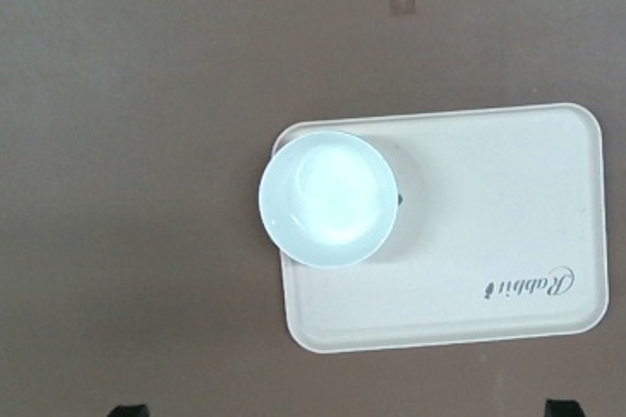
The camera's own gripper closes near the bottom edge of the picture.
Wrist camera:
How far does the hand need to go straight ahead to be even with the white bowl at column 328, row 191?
440 mm.
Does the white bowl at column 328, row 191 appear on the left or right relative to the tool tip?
Left.
